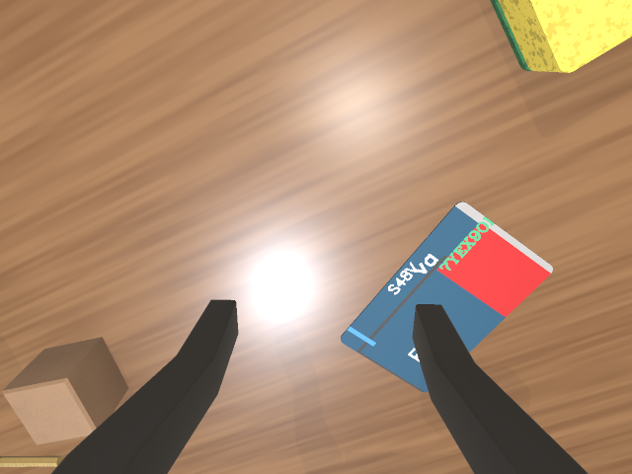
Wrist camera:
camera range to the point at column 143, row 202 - 19 cm
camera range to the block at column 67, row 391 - 18 cm
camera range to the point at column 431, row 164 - 17 cm
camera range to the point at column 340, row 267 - 19 cm
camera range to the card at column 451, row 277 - 19 cm
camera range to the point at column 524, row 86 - 16 cm
